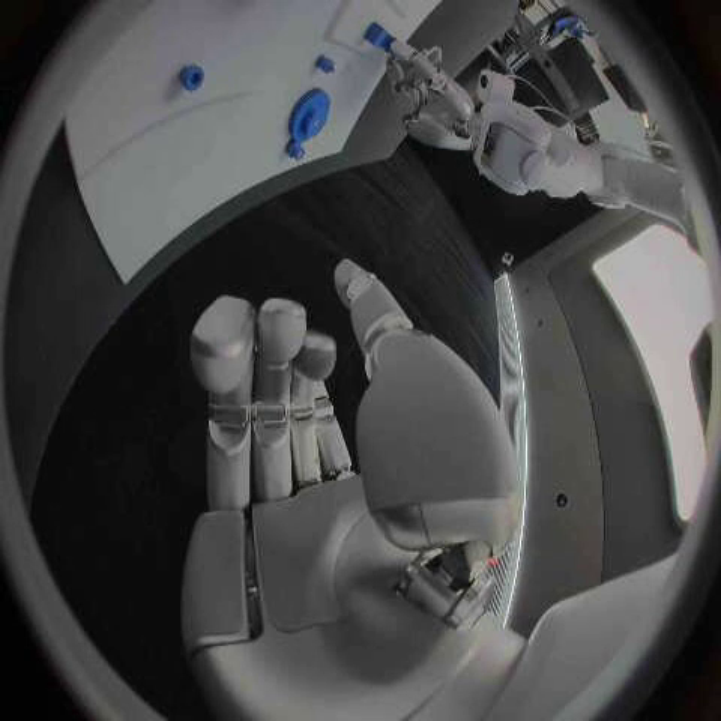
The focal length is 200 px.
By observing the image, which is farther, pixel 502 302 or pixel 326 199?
pixel 502 302

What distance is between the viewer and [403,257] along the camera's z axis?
1182mm

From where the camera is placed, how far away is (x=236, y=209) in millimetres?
216

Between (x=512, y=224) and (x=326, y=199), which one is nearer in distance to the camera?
(x=326, y=199)

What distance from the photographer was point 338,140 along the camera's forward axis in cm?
27.9

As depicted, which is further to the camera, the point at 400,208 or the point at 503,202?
the point at 503,202

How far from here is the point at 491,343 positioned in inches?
68.28

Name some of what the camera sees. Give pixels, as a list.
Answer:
- board [196,150]

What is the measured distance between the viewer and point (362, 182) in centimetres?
113.1

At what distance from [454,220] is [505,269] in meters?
1.02

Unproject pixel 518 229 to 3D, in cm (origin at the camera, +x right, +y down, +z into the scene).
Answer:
(206.0, -131.9, 183.5)

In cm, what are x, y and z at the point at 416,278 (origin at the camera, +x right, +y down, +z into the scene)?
(39.4, -41.5, 121.0)

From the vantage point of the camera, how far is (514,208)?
1712mm

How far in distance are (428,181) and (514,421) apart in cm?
213.6

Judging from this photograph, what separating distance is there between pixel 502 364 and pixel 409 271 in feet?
3.97

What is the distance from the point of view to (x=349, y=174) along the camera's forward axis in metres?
1.07

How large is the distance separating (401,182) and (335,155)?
150.3cm

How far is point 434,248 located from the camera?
146.3 centimetres
